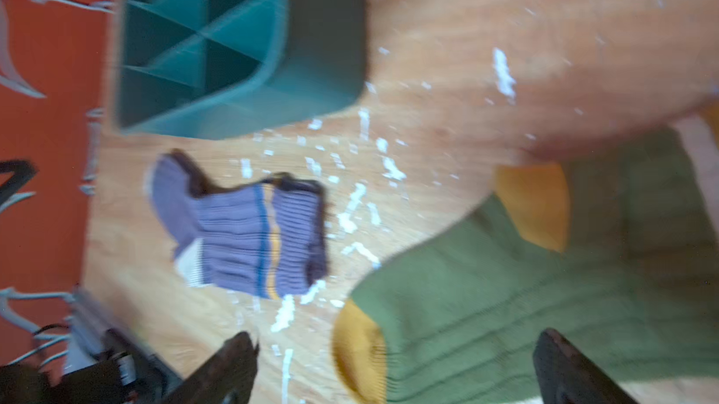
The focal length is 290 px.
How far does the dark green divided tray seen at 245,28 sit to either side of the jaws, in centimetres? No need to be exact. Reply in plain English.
It's 11cm to the left.
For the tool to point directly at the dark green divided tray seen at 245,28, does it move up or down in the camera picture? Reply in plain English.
Move up in the image.
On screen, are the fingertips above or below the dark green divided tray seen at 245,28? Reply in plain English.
The fingertips appear below the dark green divided tray seen at 245,28 in the photo.
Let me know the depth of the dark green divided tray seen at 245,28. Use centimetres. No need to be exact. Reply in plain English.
Looks like 22cm.
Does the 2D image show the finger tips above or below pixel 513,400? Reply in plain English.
In the 2D image, the finger tips are above pixel 513,400.
